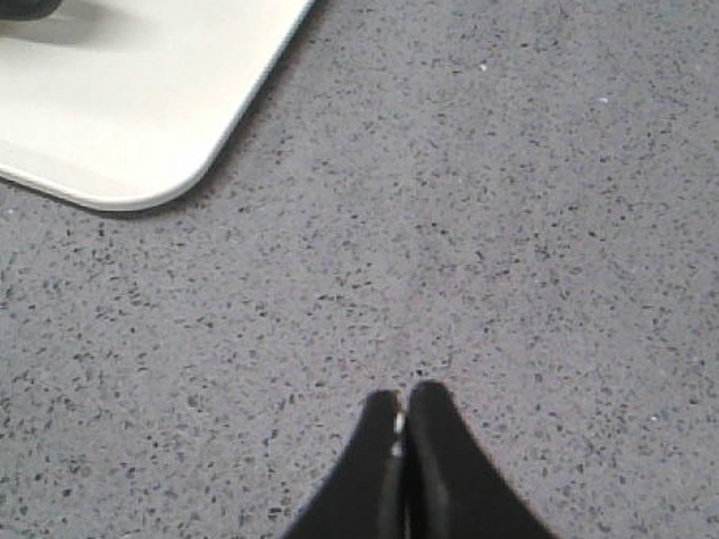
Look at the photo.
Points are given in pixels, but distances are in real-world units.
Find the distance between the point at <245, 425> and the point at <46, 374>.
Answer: It's about 6.7 cm.
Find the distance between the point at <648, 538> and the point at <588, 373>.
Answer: It's about 5.7 cm.
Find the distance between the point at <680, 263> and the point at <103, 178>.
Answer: It's about 23.0 cm.
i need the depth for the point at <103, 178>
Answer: Approximately 30.9 cm.
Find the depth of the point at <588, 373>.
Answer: It's roughly 28.0 cm from the lens.
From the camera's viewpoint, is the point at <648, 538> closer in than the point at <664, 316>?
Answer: Yes
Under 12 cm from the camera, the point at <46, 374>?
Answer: No
